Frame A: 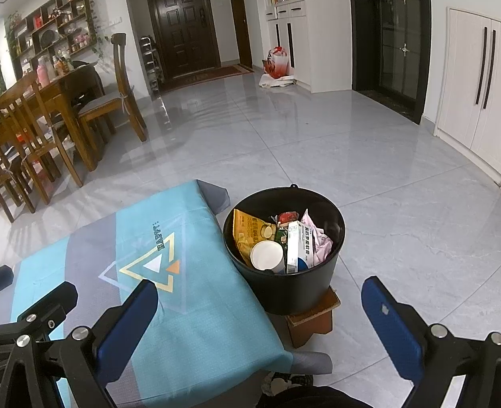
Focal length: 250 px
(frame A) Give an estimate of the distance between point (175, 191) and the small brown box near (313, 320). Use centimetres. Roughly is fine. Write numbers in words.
forty-seven centimetres
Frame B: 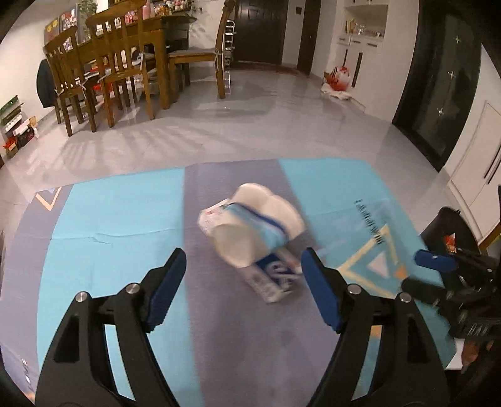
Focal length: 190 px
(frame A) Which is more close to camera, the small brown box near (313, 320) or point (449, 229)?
the small brown box near (313, 320)
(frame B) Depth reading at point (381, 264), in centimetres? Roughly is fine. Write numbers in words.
twenty-one centimetres
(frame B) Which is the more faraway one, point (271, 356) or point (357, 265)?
point (357, 265)
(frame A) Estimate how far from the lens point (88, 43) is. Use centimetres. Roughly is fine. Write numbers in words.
two hundred one centimetres
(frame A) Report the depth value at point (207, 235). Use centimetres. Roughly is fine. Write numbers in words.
forty-nine centimetres
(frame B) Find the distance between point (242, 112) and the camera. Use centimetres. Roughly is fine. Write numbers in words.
one hundred twenty-five centimetres
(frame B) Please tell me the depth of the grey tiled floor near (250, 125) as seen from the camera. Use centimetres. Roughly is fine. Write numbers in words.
one hundred twelve centimetres
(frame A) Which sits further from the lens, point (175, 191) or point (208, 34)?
point (208, 34)
